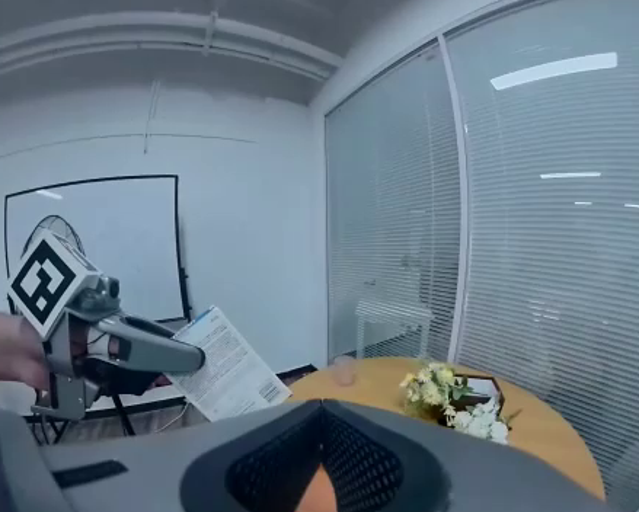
The package at (226,365) lies at roughly 0.20 meters from the camera.
Along the camera's viewing axis, the spot at pixel (270,146) is 1.85 meters out.
From the spot at pixel (334,152) to the package at (226,365) it is 1.80 meters.
For the spot at pixel (334,152) versus the spot at pixel (386,365), the deeper object is the spot at pixel (334,152).
As for the spot at pixel (280,140) and the spot at pixel (379,121), the farther away is the spot at pixel (280,140).
